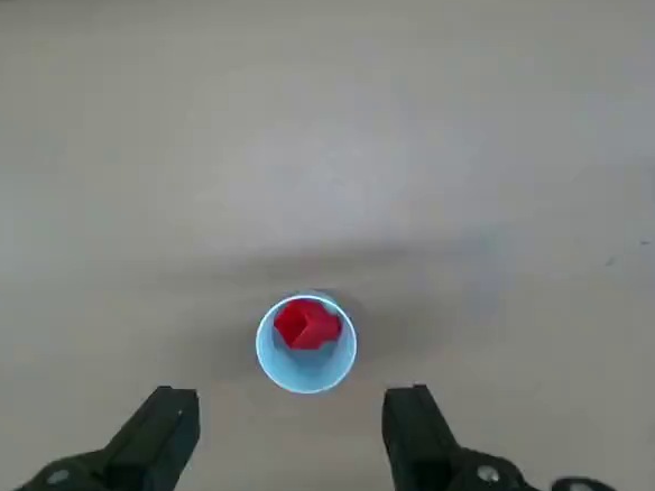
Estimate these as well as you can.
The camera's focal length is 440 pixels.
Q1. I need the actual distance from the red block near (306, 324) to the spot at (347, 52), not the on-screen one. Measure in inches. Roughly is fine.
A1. 10 in

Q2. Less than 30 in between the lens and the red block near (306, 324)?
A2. Yep

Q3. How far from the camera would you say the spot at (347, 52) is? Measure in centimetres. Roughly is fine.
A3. 39 cm

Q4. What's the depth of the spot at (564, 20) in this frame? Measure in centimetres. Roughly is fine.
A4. 39 cm

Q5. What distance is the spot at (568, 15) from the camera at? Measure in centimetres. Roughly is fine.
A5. 39 cm

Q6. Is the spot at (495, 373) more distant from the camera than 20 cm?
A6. Yep

